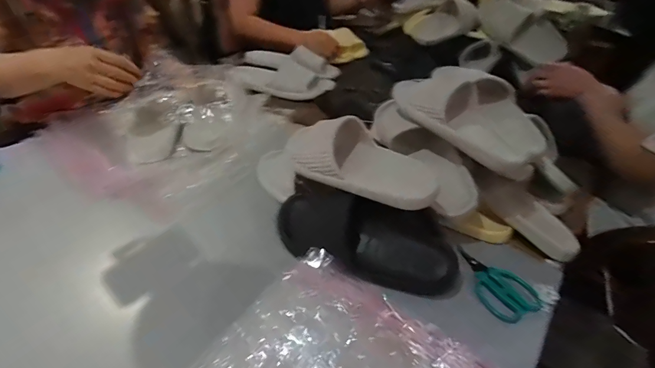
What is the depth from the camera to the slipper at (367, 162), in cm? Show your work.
Edge pixels: (288, 140), (438, 190)
Actual size across the line of sight ≈ 23.3 cm
Size in pixels = √((438 − 288)² + (190 − 140)²) = 158 px
Focal length ≈ 380 px
Depth = focal length × actual size / size in pixels = 380 × 23.3 / 158 = 56.0 cm
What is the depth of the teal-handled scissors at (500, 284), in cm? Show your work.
Edge pixels: (456, 247), (542, 307)
Actual size across the line of sight ≈ 15.8 cm
Size in pixels = √((542 − 456)² + (307 − 247)²) = 105 px
Depth = focal length × actual size / size in pixels = 380 × 15.8 / 105 = 57.2 cm
